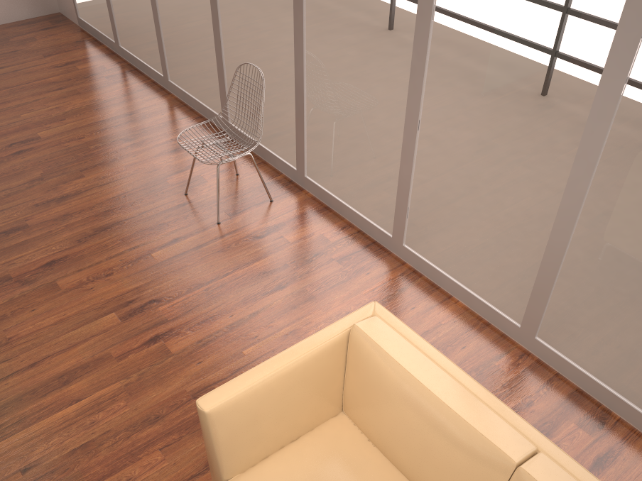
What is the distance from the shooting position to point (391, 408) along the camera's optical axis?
229 centimetres

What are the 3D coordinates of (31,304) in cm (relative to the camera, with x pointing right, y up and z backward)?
(-171, -38, -368)

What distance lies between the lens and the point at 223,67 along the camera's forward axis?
16.2ft

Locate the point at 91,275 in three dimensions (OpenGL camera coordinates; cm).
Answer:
(-142, -22, -389)

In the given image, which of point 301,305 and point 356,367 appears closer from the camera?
point 356,367

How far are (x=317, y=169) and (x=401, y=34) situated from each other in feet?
4.33

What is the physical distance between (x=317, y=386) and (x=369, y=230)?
1.90 meters

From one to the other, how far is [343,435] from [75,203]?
292 cm

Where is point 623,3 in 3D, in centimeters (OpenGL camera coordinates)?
(110, 86, -238)

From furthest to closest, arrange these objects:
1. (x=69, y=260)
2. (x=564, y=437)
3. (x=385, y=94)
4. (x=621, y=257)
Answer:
1. (x=69, y=260)
2. (x=385, y=94)
3. (x=564, y=437)
4. (x=621, y=257)

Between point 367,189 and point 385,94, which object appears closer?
point 385,94

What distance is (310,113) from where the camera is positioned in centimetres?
425

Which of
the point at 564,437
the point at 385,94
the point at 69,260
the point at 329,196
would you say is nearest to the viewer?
the point at 564,437

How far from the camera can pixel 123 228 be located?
4.28 m

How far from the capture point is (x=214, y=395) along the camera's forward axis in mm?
2172

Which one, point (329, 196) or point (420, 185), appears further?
point (329, 196)

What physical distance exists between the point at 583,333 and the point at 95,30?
5912 millimetres

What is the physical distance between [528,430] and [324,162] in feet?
8.65

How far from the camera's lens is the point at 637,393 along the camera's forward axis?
2.93 meters

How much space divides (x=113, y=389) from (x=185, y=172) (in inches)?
83.2

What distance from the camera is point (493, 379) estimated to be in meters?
3.26

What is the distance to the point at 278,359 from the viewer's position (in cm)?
231

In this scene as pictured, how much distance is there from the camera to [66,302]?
3.69 metres
